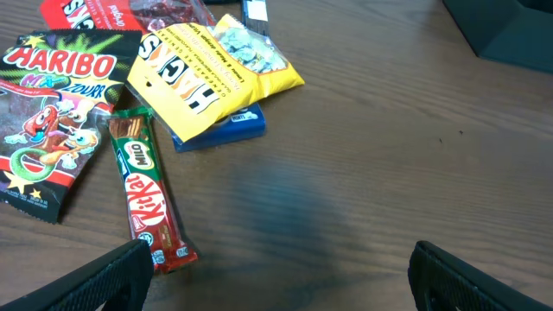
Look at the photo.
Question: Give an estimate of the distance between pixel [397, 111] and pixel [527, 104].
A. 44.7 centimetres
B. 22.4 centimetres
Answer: B. 22.4 centimetres

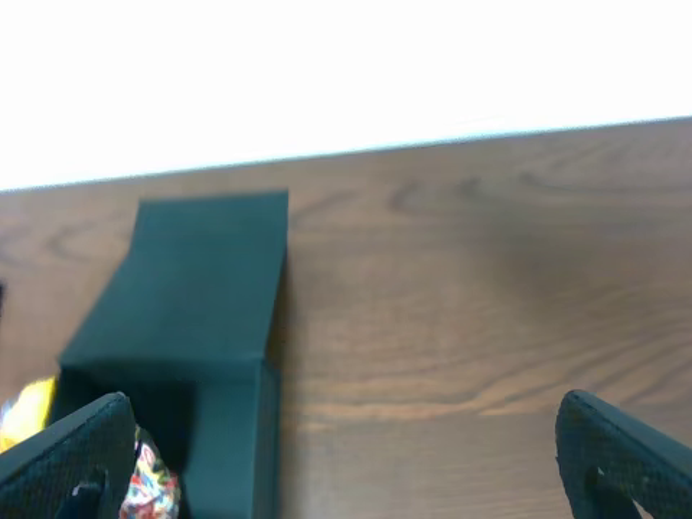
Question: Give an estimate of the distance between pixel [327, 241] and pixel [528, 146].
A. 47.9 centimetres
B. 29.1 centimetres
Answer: B. 29.1 centimetres

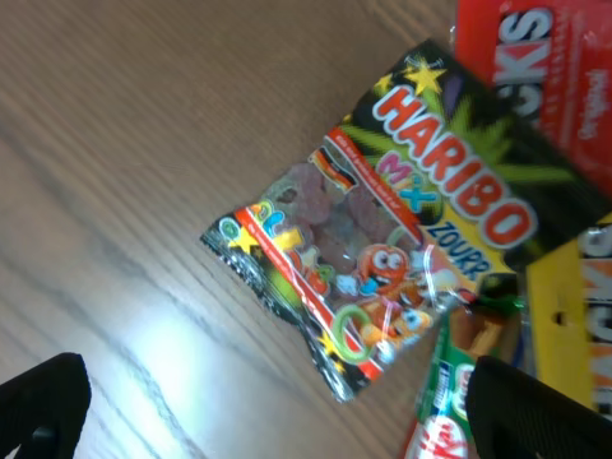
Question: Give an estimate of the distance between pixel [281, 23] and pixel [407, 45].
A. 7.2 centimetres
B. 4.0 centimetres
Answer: A. 7.2 centimetres

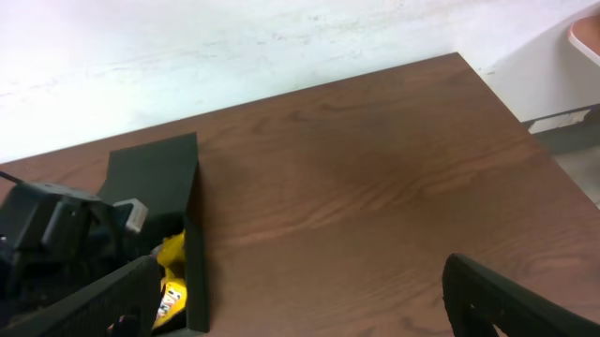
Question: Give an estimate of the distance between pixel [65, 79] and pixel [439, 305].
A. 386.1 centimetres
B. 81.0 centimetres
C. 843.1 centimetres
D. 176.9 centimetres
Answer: B. 81.0 centimetres

